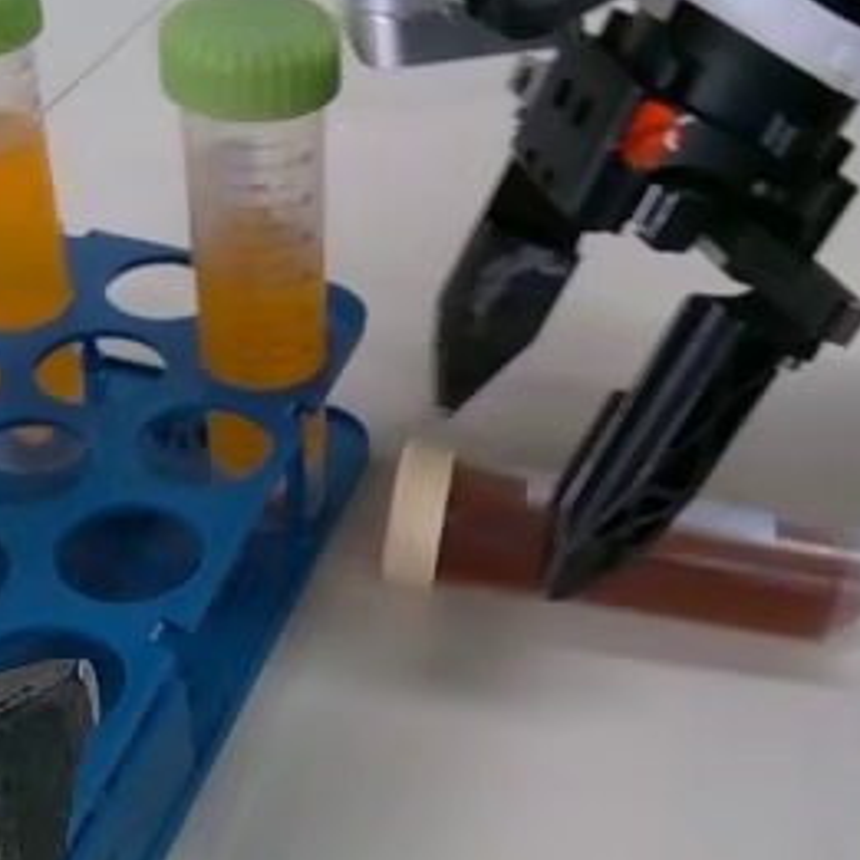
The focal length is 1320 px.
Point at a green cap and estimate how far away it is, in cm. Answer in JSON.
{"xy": [242, 54], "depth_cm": 23.2}
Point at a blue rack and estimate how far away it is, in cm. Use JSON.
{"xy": [80, 525], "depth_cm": 25.4}
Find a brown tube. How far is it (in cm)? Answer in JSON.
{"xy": [746, 571], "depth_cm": 28.7}
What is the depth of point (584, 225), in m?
0.264
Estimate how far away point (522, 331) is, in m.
0.314
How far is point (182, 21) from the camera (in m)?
0.240
